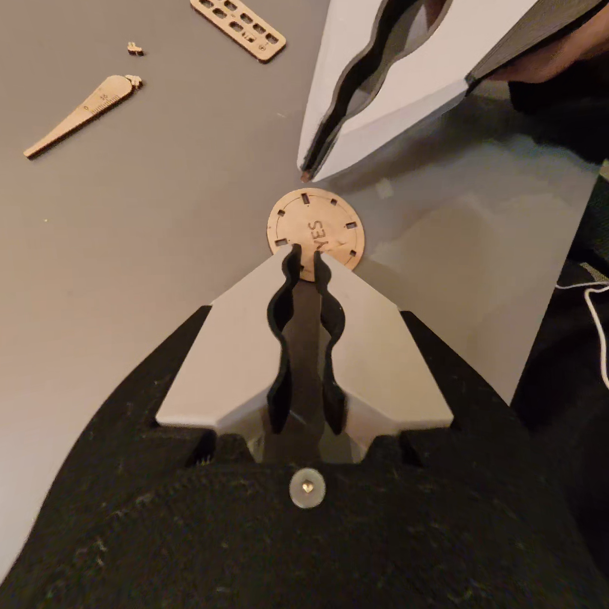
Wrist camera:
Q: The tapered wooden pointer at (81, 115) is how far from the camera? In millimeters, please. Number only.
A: 137
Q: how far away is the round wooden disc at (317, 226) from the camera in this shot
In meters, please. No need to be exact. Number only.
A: 0.16
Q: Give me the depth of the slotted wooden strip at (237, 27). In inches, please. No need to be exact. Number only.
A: 7
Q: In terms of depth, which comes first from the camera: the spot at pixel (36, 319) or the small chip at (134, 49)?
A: spot at pixel (36, 319)
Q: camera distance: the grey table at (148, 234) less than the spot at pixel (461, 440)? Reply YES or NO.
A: NO
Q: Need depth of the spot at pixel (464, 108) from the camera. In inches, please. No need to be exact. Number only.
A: 8
